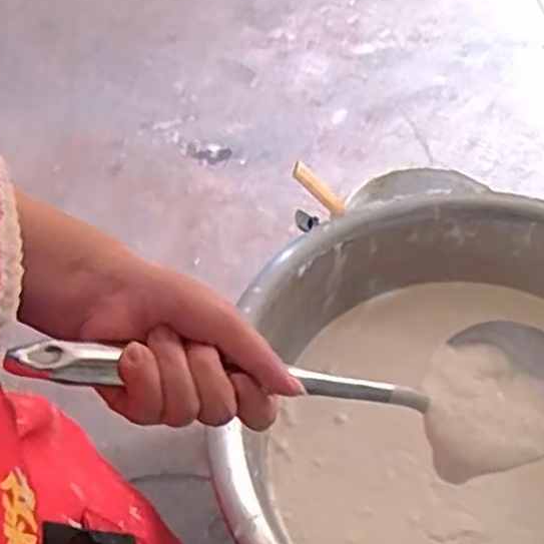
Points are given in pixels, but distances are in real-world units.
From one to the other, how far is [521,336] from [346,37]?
191.1 centimetres

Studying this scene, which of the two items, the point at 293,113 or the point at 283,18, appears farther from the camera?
the point at 283,18

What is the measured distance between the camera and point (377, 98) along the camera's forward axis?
209.3cm

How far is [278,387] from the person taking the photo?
392 millimetres

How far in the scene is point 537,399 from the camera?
47.5cm

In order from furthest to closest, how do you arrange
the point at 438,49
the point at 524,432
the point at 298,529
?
the point at 438,49
the point at 298,529
the point at 524,432

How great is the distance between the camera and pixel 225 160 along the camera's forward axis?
78.72 inches

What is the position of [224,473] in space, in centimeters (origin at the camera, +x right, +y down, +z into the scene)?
(-4.0, 17.3, 63.5)

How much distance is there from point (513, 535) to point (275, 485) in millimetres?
238

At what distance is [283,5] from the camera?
2.352 meters

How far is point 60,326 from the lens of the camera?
0.374 metres

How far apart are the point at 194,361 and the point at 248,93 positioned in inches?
71.62

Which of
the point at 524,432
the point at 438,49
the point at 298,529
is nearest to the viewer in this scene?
the point at 524,432

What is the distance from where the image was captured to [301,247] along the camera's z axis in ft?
2.647

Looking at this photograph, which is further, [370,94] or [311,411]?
[370,94]

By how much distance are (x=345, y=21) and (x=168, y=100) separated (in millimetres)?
617

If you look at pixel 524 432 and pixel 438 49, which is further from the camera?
pixel 438 49

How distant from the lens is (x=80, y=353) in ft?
1.186

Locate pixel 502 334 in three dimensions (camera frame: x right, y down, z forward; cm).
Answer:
(15.4, 4.2, 50.2)

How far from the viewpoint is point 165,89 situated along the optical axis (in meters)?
2.109

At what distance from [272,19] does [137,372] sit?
2103mm

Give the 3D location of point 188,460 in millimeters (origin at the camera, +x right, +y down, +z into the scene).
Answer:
(-167, 379, 1496)

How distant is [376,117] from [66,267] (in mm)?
1738
